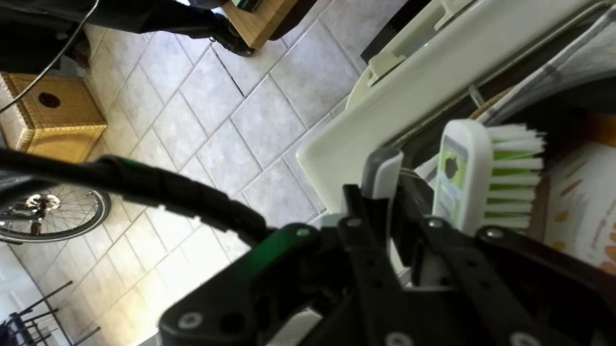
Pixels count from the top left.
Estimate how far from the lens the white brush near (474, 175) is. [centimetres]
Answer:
13.6 cm
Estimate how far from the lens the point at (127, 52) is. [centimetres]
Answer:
189.7 cm
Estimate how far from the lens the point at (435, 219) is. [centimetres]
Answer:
14.0 cm
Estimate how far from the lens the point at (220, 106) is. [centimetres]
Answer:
163.6 cm
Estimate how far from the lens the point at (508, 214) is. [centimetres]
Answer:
15.3 cm
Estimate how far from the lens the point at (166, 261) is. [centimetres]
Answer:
205.2 cm
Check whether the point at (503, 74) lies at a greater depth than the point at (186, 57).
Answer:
no
